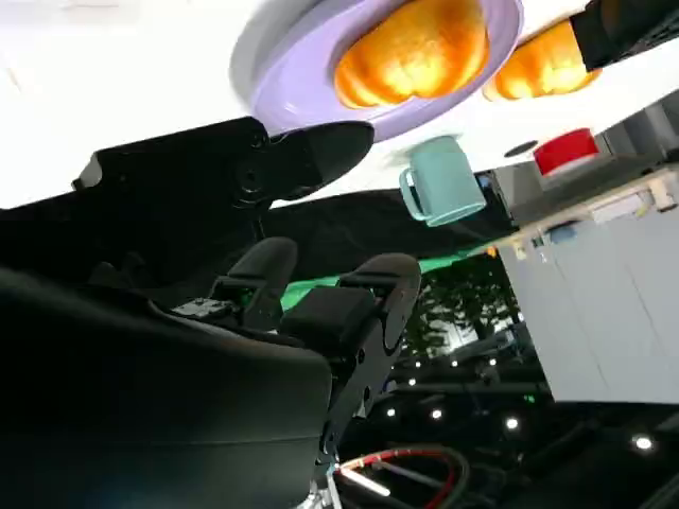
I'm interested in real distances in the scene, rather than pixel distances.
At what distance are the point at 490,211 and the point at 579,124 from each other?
1.662 feet

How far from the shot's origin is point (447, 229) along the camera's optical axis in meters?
1.088

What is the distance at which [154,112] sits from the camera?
0.918 ft

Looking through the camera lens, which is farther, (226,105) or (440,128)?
(440,128)

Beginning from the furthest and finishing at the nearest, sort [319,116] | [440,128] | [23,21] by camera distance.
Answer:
[440,128] → [319,116] → [23,21]

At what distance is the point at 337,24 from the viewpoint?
0.811ft

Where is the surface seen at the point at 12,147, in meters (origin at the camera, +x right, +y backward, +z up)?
(-0.217, -0.273, 0.074)

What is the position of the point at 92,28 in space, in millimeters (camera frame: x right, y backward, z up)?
(-121, -201, 113)

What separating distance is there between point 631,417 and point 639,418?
6.1cm

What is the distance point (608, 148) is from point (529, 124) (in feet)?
5.264

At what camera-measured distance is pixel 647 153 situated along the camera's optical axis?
1.746m

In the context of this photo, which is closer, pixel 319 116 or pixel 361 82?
pixel 361 82

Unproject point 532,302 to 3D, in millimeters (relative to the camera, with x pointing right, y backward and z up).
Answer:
(1225, -2640, -283)

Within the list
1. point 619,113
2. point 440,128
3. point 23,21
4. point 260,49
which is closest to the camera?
point 23,21

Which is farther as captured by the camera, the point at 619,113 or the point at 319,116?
the point at 619,113

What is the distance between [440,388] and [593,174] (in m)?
3.533

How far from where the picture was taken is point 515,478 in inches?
147.18

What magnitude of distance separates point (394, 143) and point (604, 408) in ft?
14.479

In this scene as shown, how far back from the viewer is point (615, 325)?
217.2cm

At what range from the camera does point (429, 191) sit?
0.511 metres

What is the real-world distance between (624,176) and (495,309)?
261.0 centimetres

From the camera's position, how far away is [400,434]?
191.48 inches

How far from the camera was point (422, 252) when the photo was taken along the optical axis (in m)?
1.039
